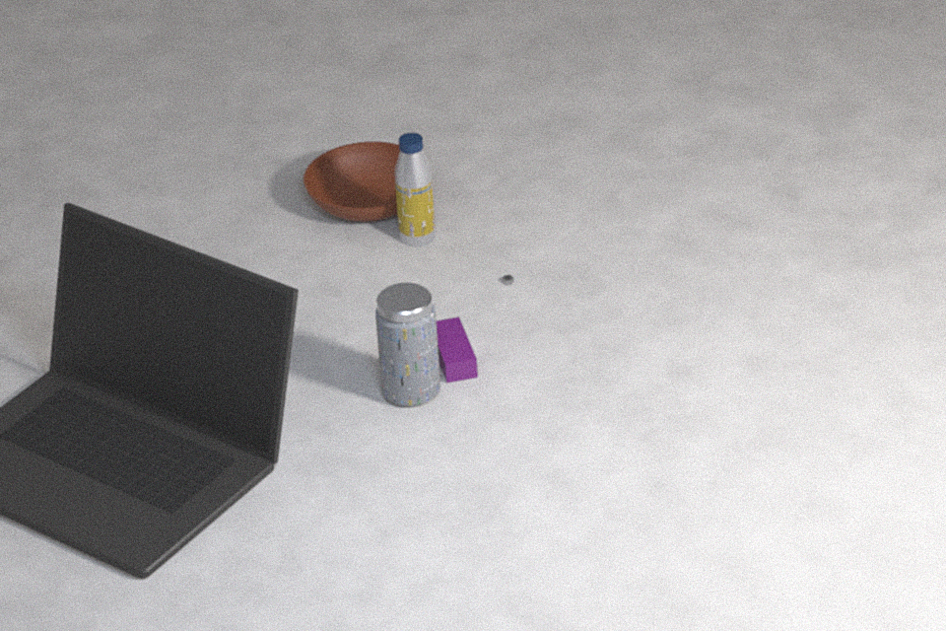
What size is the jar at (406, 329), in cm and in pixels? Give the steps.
Actual span ≈ 14.4 cm
Opposite edges: (403, 283), (411, 405)
Span in the image = √((411 − 403)² + (405 − 283)²) = 122 px
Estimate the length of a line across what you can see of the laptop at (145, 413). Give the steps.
Actual span ≈ 36.9 cm
Opposite edges: (99, 559), (197, 251)
Span in the image = √((197 − 99)² + (559 − 251)²) = 323 px
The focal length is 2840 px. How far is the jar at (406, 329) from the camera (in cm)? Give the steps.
Depth = focal length × actual span ÷ span in the image = 2840 × 14.4 ÷ 122 = 335.2 cm
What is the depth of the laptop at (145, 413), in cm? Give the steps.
Depth = focal length × actual span ÷ span in the image = 2840 × 36.9 ÷ 323 = 324.4 cm
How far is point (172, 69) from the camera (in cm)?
396.2
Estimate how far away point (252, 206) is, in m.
3.66
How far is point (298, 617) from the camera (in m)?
3.01
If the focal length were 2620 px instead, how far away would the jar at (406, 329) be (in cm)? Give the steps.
Depth = focal length × actual span ÷ span in the image = 2620 × 14.4 ÷ 122 = 309.2 cm
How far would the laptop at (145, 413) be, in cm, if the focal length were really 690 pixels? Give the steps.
Depth = focal length × actual span ÷ span in the image = 690 × 36.9 ÷ 323 = 78.8 cm
